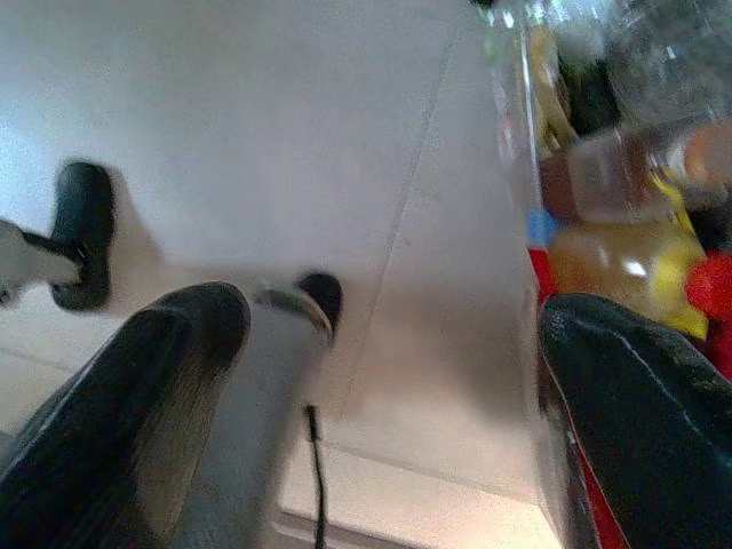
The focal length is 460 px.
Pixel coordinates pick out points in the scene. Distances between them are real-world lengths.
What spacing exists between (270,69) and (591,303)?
0.59m

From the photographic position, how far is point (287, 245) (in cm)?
63.2

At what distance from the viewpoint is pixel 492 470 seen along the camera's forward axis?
2.147 ft

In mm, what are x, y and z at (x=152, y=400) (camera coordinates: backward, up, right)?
(-63, -18, -29)

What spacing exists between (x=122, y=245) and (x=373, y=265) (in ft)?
1.14

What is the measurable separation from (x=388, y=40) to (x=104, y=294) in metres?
0.51

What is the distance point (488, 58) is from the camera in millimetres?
575

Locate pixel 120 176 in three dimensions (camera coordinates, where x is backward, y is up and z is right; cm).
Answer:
(-62.1, 12.4, -33.0)

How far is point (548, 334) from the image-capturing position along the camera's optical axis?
0.323 ft

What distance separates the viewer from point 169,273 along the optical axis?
64.0 centimetres

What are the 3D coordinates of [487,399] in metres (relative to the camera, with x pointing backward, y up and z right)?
(-0.641, -0.181, 0.168)

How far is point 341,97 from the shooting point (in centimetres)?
60.0

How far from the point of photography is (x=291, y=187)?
620mm

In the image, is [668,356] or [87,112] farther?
[87,112]

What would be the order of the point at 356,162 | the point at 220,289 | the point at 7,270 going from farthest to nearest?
the point at 356,162 > the point at 7,270 > the point at 220,289

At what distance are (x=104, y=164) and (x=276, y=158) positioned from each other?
0.758ft

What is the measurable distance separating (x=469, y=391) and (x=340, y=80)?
0.45m

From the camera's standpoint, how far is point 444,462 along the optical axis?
66.3 centimetres

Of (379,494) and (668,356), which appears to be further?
(379,494)

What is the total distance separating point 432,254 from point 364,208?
111 millimetres

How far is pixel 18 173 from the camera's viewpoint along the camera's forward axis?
626 millimetres

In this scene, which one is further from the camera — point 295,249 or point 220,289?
point 295,249

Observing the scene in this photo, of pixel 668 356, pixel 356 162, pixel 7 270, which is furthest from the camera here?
pixel 356 162
